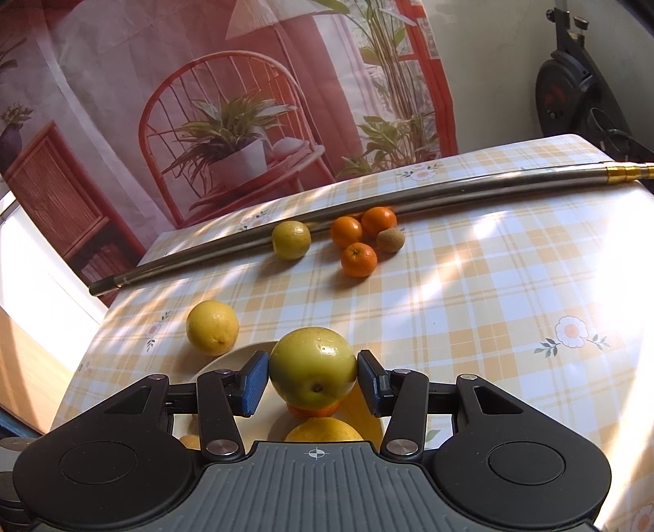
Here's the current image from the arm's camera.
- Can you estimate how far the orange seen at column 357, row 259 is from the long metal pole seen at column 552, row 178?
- 26.7 cm.
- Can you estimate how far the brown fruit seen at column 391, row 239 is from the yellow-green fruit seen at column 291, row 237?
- 11.4 cm.
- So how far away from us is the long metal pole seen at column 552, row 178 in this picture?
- 26.7 cm.
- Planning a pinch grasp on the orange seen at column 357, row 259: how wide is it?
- 3.6 cm.
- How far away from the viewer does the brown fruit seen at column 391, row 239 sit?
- 30.5 cm.
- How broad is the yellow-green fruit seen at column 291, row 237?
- 4.5 cm.
